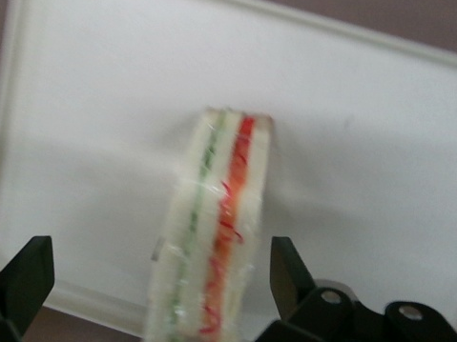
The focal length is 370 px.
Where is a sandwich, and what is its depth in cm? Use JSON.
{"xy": [218, 214], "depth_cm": 20.5}
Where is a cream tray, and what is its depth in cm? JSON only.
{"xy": [103, 80], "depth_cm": 26.1}
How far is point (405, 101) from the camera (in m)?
0.24
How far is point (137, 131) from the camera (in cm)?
26.6
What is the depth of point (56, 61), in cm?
26.1
